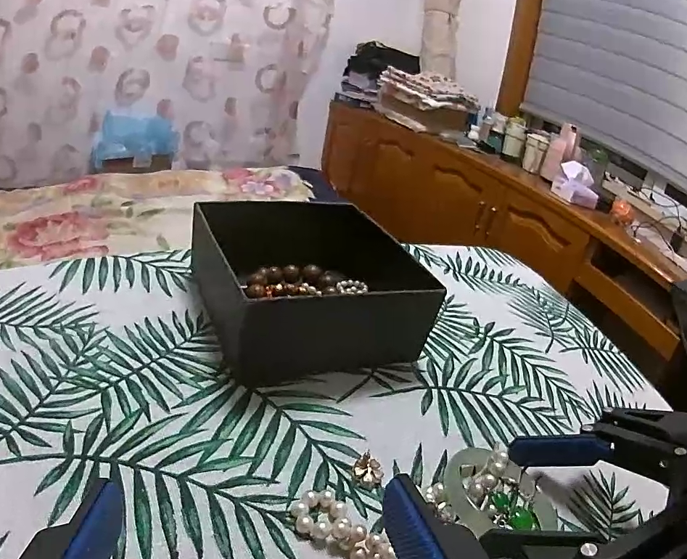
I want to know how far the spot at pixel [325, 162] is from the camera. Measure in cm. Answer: 237 centimeters
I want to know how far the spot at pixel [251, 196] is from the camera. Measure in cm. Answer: 134 centimeters
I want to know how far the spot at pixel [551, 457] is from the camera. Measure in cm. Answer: 22 centimeters
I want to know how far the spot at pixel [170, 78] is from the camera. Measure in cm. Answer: 180 centimeters
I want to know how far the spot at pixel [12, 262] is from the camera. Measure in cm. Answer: 77 centimeters
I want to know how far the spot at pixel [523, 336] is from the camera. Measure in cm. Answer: 37 centimeters
